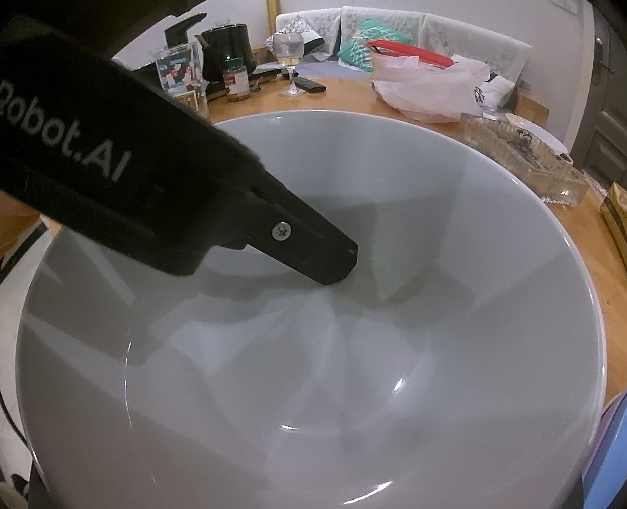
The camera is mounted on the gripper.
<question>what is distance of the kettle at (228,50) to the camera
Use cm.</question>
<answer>Approximately 42.2cm.</answer>
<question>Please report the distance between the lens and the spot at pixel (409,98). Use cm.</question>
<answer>28.6cm or so.</answer>
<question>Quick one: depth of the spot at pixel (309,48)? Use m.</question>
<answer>Roughly 1.374m from the viewpoint.</answer>
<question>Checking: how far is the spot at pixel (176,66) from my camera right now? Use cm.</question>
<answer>23.4cm.</answer>
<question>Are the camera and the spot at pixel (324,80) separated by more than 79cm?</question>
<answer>No.</answer>
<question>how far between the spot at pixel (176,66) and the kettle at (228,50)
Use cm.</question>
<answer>I'd say 28.9cm.</answer>
